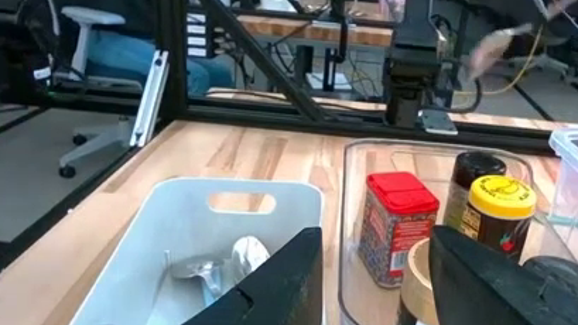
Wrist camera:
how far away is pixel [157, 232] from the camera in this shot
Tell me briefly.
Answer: 38.4 cm or so.
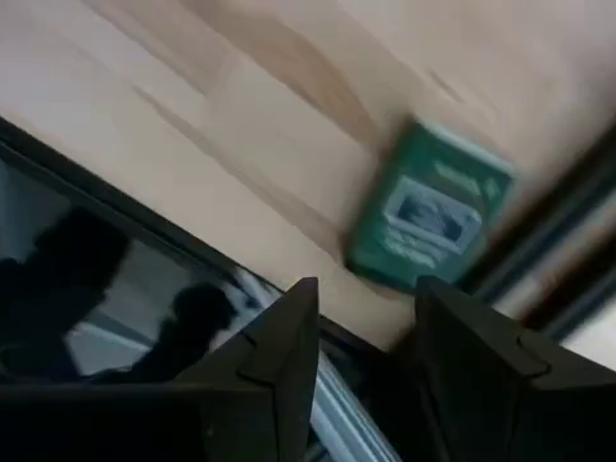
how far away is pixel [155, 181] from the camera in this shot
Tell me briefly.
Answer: 24.7 cm or so.
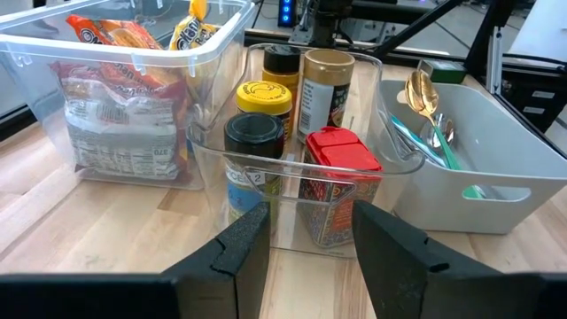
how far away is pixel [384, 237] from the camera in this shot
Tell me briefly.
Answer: 7.7 cm or so.
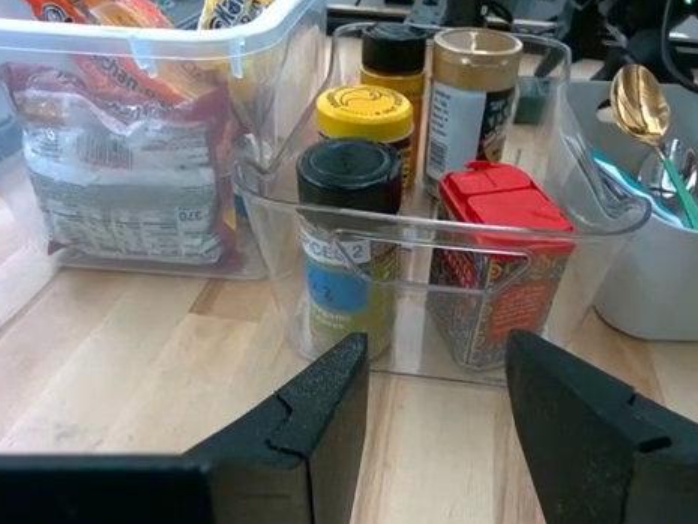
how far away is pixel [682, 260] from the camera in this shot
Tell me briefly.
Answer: 21.9 cm or so.
